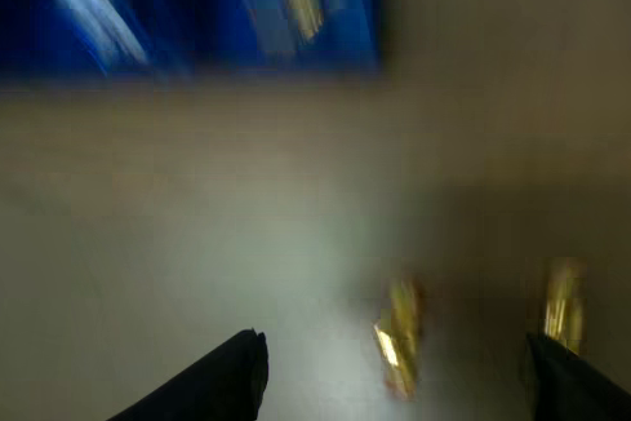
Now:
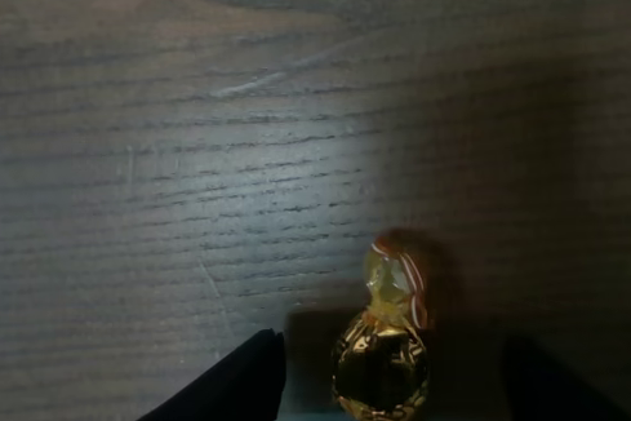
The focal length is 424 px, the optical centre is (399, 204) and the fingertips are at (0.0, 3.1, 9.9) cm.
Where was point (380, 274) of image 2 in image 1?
[398, 292]
